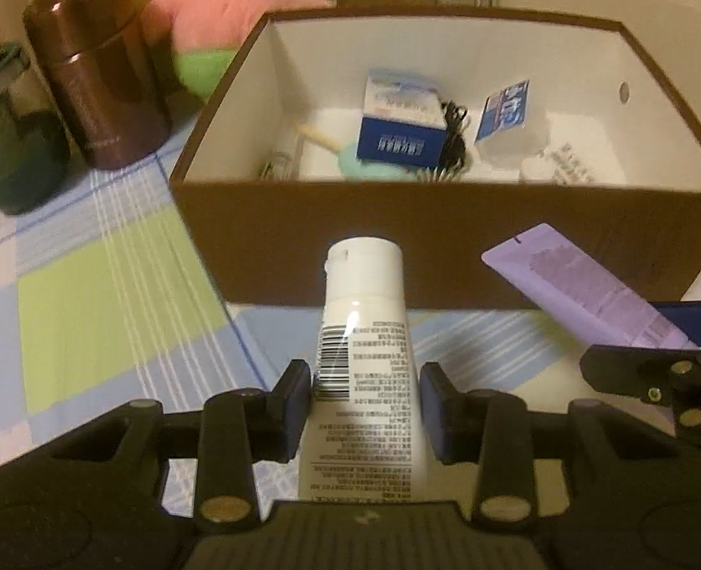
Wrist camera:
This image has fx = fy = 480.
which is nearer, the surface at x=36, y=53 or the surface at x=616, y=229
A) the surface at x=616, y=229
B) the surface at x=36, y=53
A)
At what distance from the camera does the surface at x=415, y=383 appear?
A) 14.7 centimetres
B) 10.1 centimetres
A)
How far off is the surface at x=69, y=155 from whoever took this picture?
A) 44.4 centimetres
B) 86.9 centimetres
A)
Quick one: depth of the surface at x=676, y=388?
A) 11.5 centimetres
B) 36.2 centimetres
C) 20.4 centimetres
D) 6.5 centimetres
A)
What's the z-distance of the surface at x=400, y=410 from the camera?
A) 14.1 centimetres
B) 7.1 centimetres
A)
